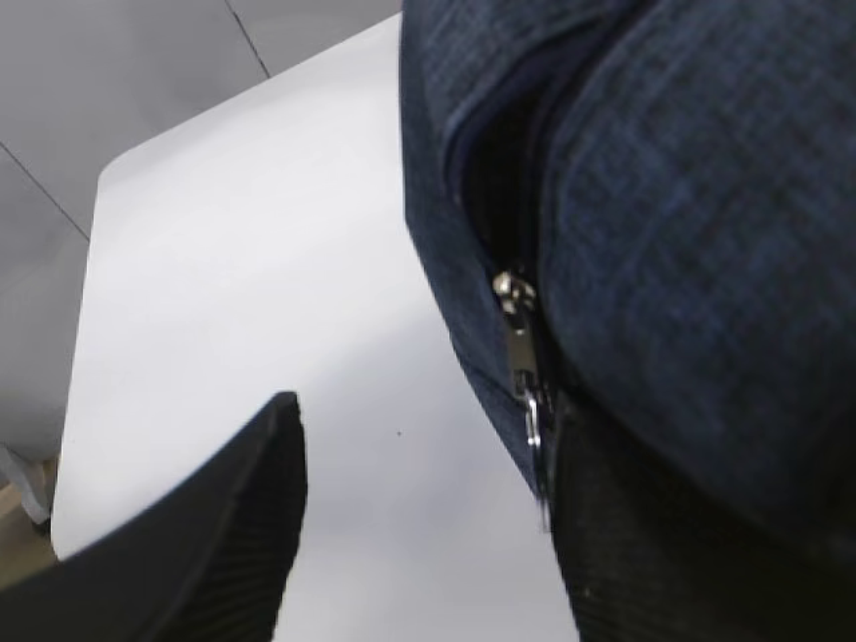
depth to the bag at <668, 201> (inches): 3
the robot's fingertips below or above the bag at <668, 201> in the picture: below
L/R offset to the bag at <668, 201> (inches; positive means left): -1
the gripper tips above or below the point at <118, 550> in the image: above
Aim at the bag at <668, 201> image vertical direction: up
